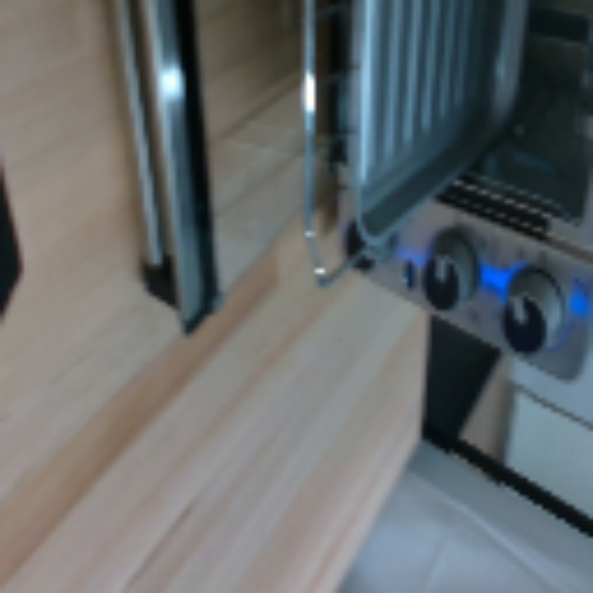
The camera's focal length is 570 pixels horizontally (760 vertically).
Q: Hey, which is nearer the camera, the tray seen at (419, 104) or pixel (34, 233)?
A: pixel (34, 233)
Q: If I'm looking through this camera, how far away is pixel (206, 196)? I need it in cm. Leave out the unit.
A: 33.8
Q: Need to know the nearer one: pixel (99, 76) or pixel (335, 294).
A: pixel (99, 76)
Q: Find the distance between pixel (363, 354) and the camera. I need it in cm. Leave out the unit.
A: 62.6
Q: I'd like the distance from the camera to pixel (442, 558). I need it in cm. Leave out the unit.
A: 78.8
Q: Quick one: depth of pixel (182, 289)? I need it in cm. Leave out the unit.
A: 33.0
